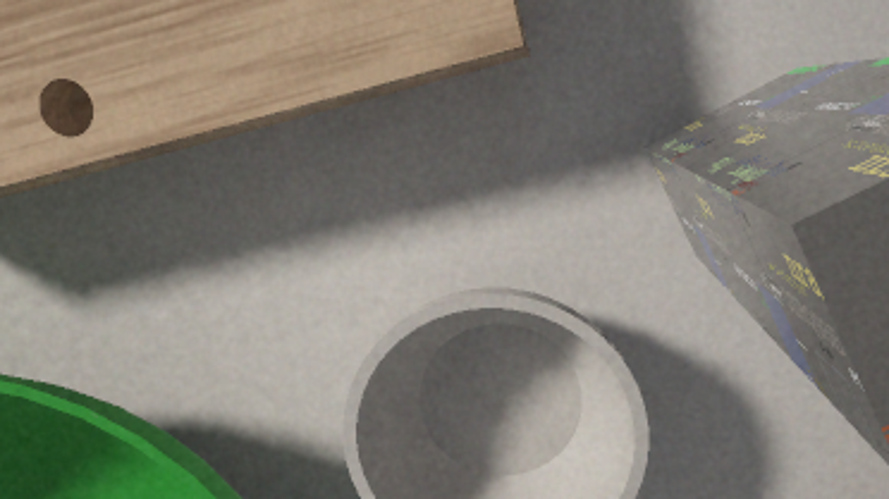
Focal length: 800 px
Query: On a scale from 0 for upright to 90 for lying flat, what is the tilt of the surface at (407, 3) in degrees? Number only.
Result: 90
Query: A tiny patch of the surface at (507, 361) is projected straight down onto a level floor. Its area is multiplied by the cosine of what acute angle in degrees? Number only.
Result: 0
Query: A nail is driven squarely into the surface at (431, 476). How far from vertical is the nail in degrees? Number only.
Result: 53
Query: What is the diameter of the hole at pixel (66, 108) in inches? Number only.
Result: 0.5
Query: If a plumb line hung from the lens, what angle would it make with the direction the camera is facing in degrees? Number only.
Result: 13
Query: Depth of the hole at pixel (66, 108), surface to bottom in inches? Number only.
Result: 0.4
